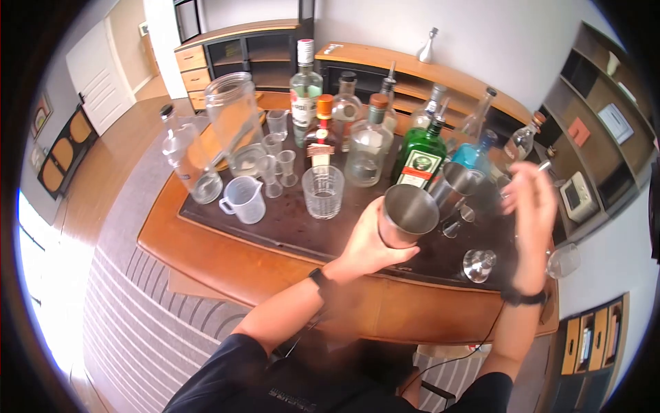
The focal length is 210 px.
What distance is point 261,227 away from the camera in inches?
17.96

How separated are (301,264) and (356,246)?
143mm

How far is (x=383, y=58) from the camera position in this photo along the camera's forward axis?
124.5 centimetres

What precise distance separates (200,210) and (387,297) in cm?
49.9

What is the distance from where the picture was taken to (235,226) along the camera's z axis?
45.4 centimetres

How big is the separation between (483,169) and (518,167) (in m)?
0.24

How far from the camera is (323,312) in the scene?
0.37m

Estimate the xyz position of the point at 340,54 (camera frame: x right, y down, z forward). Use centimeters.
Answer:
(-1.7, -105.9, 116.9)

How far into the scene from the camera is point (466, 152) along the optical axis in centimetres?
40.4

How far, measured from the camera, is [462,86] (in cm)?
123.9

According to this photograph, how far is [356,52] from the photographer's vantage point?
1209mm

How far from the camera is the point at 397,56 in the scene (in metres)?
1.27

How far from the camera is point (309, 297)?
317 mm

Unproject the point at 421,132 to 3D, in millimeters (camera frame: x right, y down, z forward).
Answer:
(162, -160, 397)

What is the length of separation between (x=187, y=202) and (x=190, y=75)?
5.682 feet

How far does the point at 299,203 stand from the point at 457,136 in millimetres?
463

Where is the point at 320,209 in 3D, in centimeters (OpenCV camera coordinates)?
(-4.6, -0.1, 42.1)
